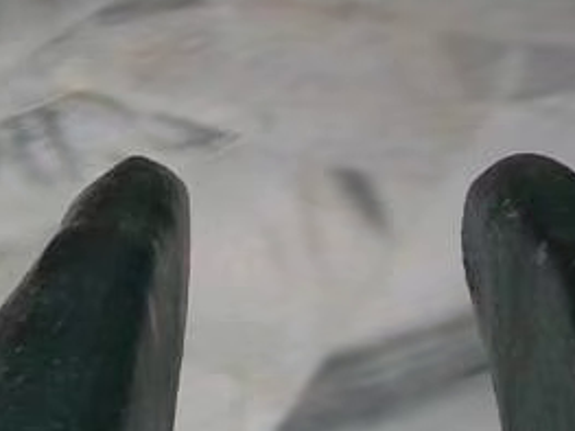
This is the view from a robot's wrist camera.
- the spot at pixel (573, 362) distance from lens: 3 in
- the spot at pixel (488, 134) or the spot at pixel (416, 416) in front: The spot at pixel (416, 416)
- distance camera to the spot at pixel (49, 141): 45 in
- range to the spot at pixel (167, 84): 47 in
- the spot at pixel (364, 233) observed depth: 40 in
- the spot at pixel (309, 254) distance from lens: 39 in
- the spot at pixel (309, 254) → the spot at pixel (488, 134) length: 11 in
